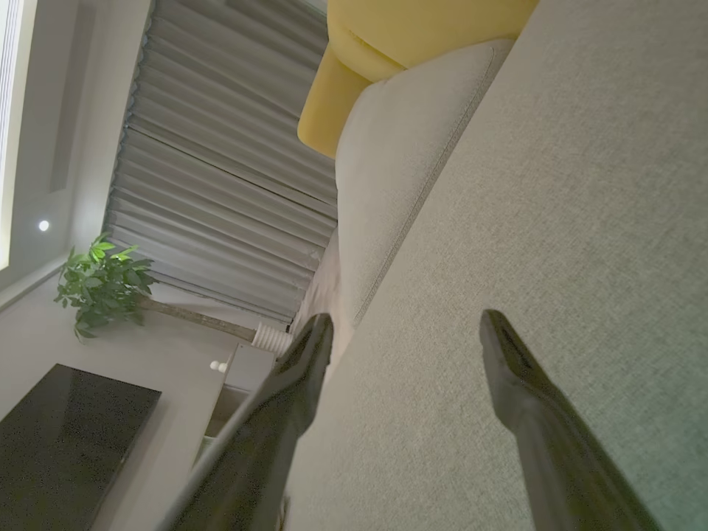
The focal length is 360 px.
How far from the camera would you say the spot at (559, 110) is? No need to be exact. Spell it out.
Twenty-two centimetres.
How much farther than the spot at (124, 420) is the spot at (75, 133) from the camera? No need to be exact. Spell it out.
Ninety-four centimetres.
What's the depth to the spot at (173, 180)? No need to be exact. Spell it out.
Three hundred seventy-nine centimetres.
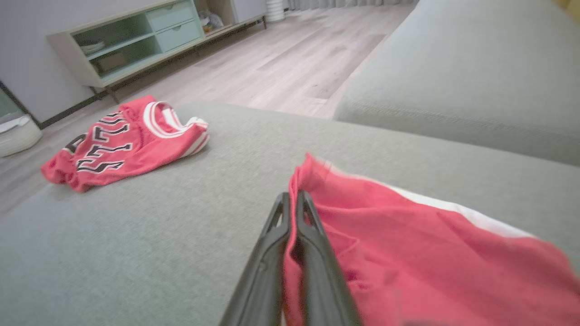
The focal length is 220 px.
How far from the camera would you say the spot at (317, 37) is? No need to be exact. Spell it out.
Two hundred eleven centimetres.
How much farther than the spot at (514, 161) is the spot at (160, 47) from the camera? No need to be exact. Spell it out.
One hundred fifty-five centimetres.
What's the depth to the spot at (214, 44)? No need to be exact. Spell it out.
Two hundred fifty-one centimetres.
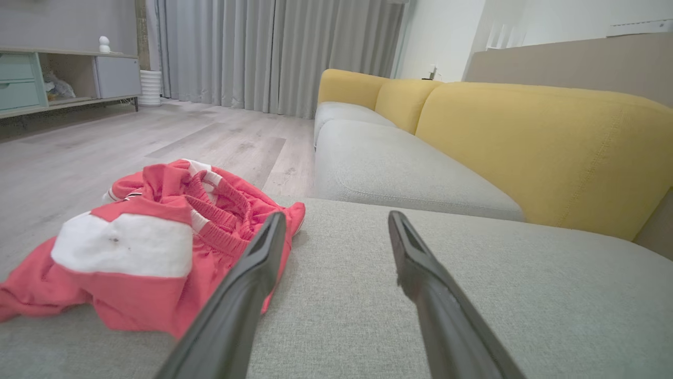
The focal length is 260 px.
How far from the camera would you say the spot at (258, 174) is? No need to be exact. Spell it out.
One hundred fifty-two centimetres.
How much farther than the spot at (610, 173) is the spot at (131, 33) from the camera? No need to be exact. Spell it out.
One hundred ninety-five centimetres.
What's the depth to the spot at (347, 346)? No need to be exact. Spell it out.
Twenty-one centimetres.
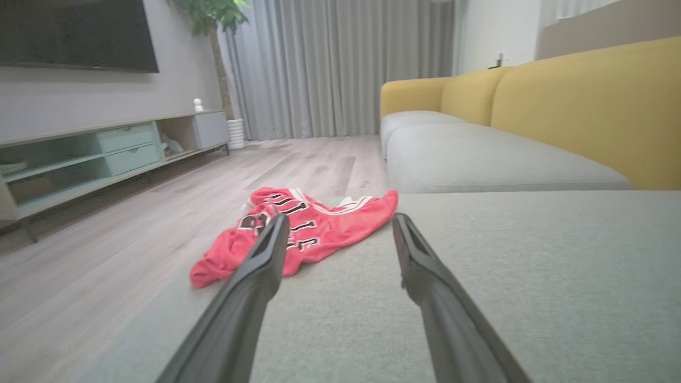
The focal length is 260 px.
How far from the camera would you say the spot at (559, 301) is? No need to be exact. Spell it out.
Twenty-three centimetres.
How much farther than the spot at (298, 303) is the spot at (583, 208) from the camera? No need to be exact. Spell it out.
Twelve centimetres.
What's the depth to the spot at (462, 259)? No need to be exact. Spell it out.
Twenty-nine centimetres.
